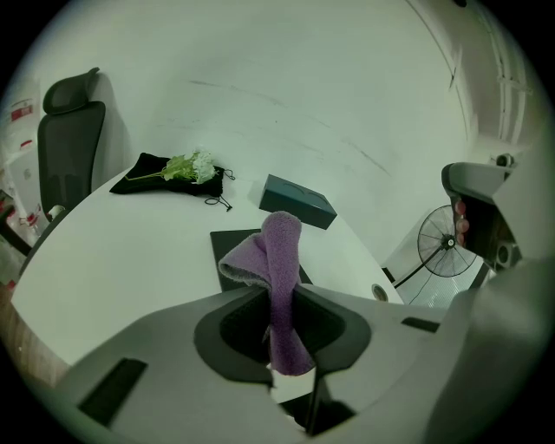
From the surface at column 356, row 114 to the surface at column 323, row 264 it is 60 centimeters.
The actual distance between the surface at column 391, row 228 and the surface at column 358, row 118 is close to 104 centimeters.
When the surface at column 356, row 114 and the surface at column 236, row 224 are compared by distance to the camera, the closer is the surface at column 236, row 224.
The distance from the camera to the surface at column 316, row 225 is 43 centimeters.
